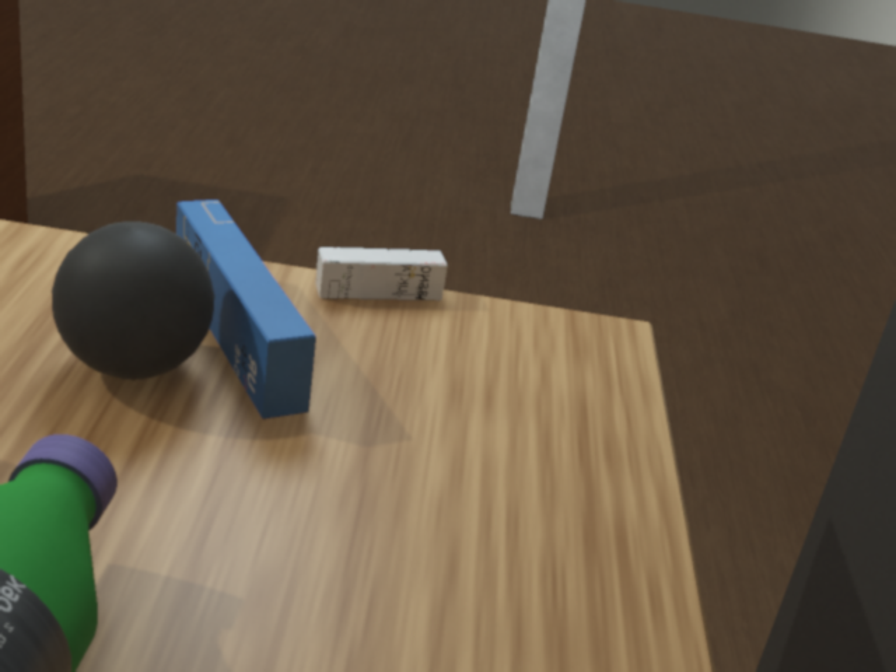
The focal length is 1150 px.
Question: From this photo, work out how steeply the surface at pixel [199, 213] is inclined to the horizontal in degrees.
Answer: About 0°.

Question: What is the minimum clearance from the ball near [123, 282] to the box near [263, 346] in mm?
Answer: About 7 millimetres.

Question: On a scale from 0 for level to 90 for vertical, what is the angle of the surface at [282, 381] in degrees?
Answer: About 90°.

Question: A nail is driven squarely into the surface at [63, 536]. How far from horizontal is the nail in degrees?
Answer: About 41°.

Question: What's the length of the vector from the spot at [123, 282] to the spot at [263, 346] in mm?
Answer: About 58 millimetres.

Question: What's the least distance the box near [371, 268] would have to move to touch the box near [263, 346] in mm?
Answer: About 39 millimetres.

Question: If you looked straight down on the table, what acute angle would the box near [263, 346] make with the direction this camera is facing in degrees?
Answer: About 31°.

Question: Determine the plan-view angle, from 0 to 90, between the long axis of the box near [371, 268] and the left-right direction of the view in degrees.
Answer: About 13°.

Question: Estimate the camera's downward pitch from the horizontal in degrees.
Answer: About 29°.

